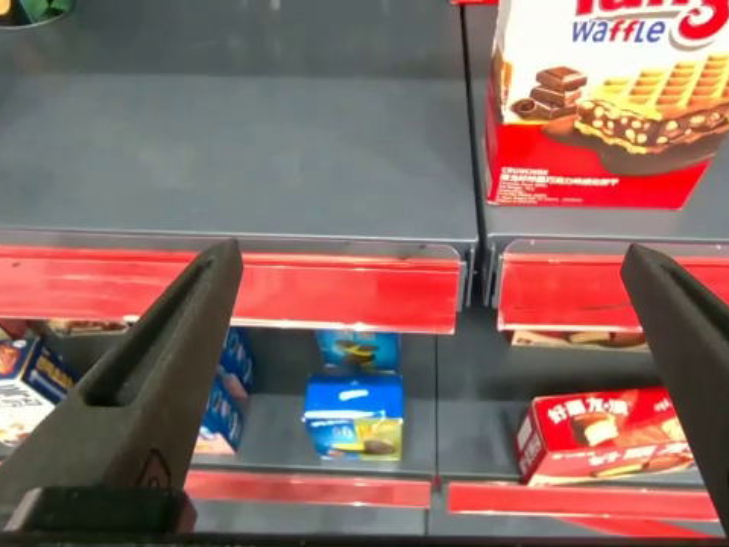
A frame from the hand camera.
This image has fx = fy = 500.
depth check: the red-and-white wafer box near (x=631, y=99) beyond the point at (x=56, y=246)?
No.
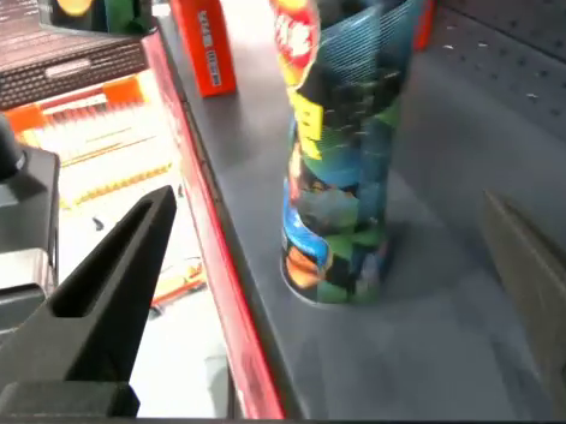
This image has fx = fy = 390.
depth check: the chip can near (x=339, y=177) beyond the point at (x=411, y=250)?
No.
